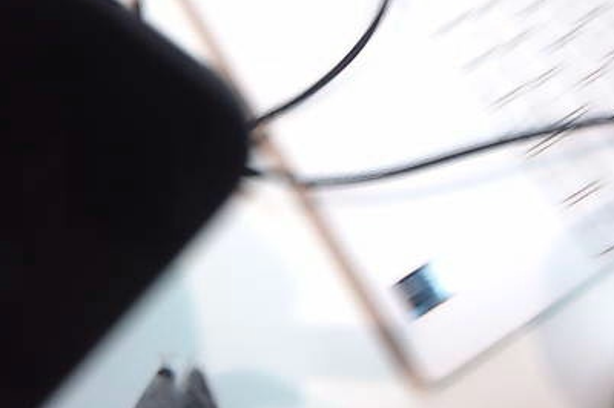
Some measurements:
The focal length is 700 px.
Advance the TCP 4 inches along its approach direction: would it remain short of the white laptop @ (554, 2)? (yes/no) yes
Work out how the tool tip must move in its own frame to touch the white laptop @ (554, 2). right by 142 millimeters, then down by 41 millimeters, then forward by 226 millimeters
